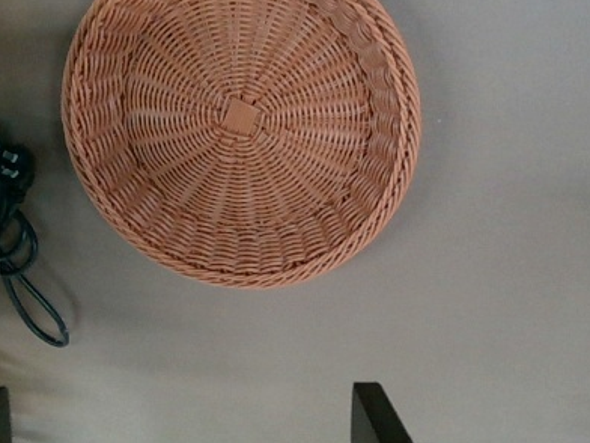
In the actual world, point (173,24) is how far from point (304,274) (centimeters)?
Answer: I get 24.0 centimeters.
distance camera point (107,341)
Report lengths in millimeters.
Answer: 639 millimeters.
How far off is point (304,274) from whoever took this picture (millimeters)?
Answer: 513 millimeters from the camera.
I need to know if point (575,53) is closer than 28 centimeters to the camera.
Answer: no
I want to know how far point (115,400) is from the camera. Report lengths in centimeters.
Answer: 67.4 centimeters from the camera.
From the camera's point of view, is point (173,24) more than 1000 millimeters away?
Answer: no
